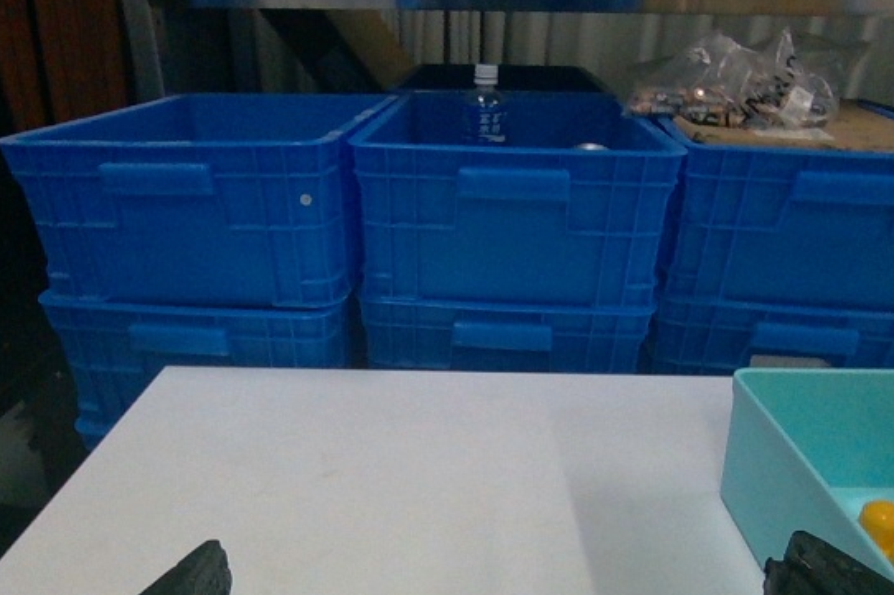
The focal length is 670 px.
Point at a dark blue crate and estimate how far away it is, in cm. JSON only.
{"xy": [787, 226], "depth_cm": 65.3}
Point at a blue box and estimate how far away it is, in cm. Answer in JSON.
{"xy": [538, 221], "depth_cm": 63.7}
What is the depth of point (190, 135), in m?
0.938
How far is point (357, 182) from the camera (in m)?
0.633
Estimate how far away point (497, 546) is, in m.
0.452
